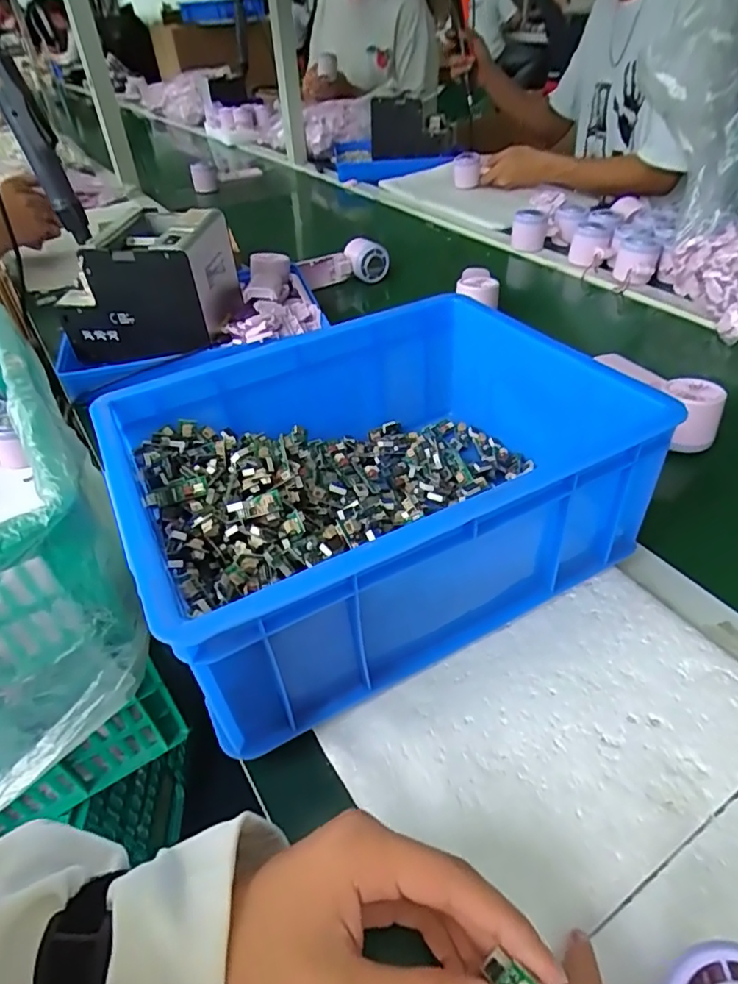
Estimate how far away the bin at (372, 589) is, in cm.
42.1
